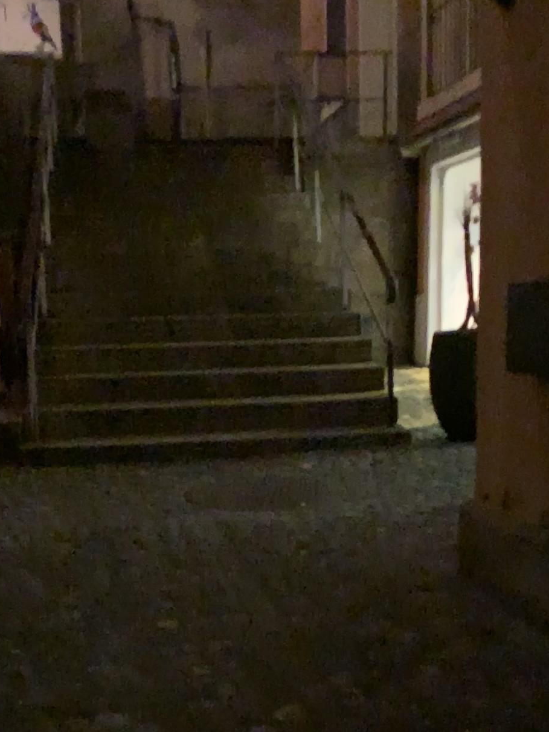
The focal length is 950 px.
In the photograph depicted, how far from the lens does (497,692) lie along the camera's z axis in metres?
2.59

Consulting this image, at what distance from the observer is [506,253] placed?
130 inches

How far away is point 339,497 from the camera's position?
4.50 meters

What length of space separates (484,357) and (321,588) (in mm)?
1007

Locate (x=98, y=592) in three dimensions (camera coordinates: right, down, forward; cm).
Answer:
(-63, 81, 333)

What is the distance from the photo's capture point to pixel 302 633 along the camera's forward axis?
299cm

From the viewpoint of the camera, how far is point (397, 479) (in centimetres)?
480

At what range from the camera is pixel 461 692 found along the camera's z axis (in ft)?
8.53

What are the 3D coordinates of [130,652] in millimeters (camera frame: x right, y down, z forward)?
(-442, 880, 2862)

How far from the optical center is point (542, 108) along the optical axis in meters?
3.03

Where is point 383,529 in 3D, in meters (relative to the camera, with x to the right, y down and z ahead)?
(0.46, 0.69, 3.99)

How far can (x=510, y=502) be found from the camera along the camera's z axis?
324 centimetres

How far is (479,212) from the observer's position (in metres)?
3.46
